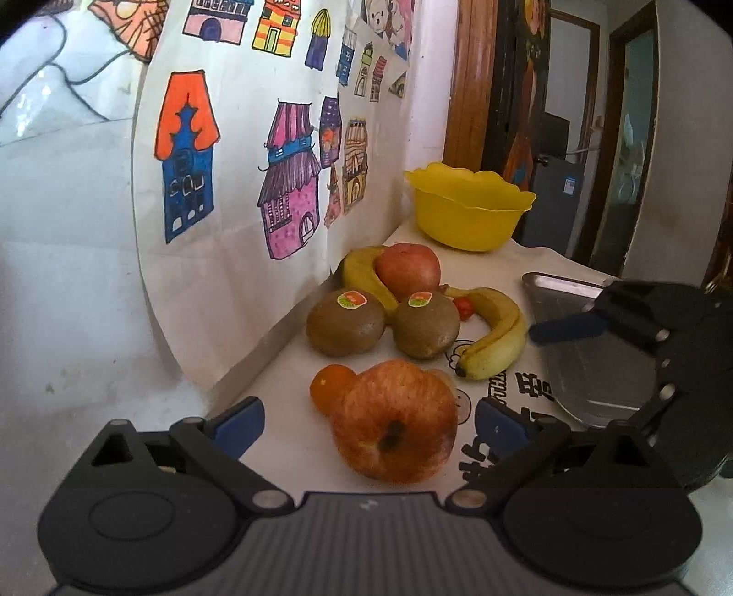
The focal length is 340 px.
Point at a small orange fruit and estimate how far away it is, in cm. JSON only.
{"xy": [331, 384], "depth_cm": 19.8}
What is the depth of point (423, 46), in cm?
48.4
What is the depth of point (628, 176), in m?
1.692
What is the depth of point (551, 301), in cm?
39.4
